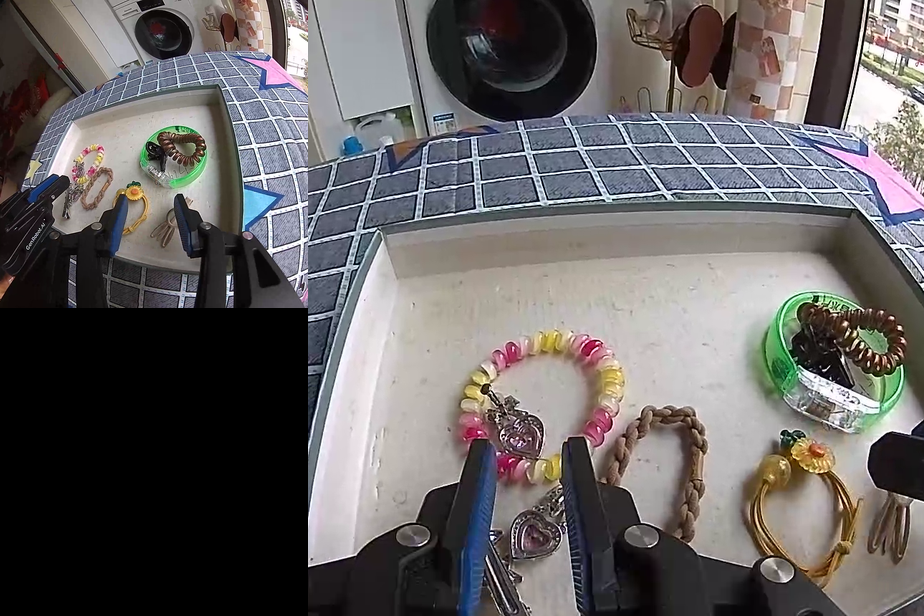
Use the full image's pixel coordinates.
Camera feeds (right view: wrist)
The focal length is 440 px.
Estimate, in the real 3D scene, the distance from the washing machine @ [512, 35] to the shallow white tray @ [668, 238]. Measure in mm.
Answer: 1065 millimeters.
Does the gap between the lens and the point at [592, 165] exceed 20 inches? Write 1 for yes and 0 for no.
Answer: 0
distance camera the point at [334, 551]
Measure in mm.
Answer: 110 millimeters.
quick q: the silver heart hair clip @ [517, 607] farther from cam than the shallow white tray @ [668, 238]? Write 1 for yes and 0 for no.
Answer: 0
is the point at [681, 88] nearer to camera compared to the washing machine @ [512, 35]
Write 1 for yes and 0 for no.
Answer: 0
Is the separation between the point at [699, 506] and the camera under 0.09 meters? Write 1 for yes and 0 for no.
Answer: 0
